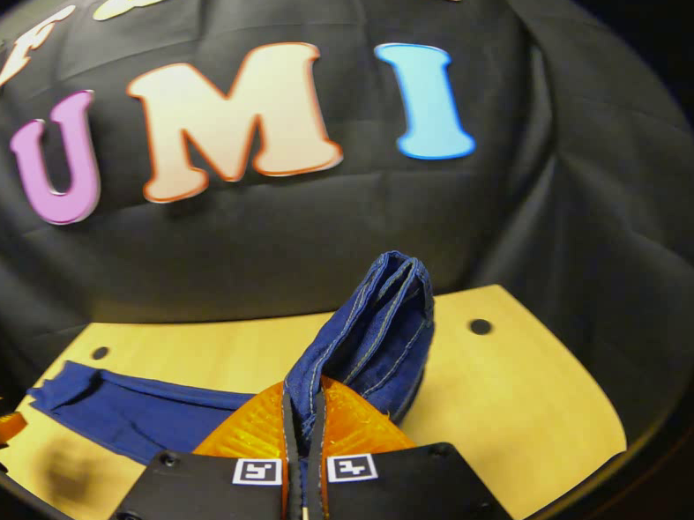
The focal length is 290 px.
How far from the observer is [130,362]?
1.360ft

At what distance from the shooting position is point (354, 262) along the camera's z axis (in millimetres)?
576

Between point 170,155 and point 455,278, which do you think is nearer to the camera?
point 170,155

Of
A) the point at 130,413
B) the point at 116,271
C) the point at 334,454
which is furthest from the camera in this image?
the point at 116,271

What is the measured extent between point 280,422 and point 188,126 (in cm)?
51.4

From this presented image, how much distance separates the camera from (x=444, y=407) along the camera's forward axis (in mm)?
365

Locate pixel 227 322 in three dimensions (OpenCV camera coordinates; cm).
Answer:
(-26.5, 16.2, 58.3)

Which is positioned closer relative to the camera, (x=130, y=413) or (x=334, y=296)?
(x=130, y=413)

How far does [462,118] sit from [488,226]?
0.955ft

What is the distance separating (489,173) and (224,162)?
0.570 m

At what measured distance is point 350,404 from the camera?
0.106m

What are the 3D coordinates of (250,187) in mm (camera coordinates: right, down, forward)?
(-167, -148, 465)

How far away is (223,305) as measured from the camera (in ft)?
1.825

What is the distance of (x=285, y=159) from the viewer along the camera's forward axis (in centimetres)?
46.2

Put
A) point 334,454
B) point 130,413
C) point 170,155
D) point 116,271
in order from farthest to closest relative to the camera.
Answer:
point 116,271 → point 170,155 → point 130,413 → point 334,454

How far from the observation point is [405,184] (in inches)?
21.03

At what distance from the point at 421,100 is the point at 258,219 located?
1.407ft

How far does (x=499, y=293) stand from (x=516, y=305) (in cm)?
6.7

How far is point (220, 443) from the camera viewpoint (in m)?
0.068

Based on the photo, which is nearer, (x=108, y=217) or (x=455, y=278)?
(x=108, y=217)

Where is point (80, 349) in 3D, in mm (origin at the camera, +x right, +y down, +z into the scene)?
(-618, 251, 410)

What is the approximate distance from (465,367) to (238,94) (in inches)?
26.60

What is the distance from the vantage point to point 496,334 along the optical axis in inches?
20.11
